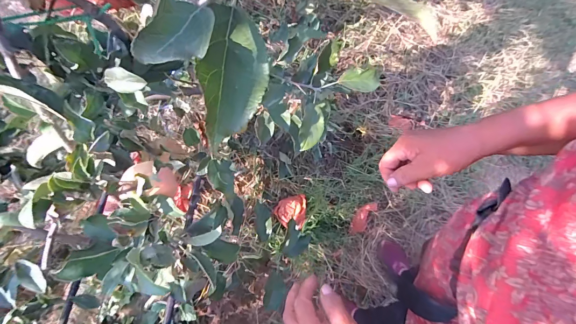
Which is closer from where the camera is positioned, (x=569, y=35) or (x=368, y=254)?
(x=368, y=254)

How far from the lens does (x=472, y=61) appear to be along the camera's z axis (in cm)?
130.6

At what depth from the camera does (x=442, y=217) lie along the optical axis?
1.18 meters

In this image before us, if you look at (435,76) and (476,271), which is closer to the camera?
(476,271)

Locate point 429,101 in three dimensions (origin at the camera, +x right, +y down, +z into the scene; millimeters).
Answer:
(650, -277, 1373)

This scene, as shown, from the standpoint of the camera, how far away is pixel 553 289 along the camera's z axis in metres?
0.21

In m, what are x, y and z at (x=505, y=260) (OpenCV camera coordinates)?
(0.187, 0.085, 0.258)

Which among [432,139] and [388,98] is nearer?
[432,139]

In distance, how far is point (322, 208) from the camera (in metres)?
1.14

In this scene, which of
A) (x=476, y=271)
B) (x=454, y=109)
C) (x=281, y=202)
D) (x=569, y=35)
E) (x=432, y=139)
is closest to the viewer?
(x=476, y=271)

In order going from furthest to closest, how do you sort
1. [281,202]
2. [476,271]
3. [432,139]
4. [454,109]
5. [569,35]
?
[569,35]
[454,109]
[281,202]
[432,139]
[476,271]

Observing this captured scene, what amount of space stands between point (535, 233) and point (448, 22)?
1561 millimetres

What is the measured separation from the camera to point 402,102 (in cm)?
137.3

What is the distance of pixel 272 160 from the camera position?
1112mm

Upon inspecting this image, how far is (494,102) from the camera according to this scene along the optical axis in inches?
51.06

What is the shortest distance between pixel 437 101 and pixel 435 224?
1.845 ft

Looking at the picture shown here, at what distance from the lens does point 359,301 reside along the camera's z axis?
3.681 feet

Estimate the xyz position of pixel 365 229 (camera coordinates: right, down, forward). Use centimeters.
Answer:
(30.9, 27.0, 119.7)

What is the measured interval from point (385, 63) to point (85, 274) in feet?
4.58

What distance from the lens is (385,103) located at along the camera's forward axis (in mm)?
1374

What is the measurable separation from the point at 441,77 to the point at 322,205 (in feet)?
2.67

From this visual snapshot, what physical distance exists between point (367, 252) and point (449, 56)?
974mm

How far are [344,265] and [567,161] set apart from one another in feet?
3.22
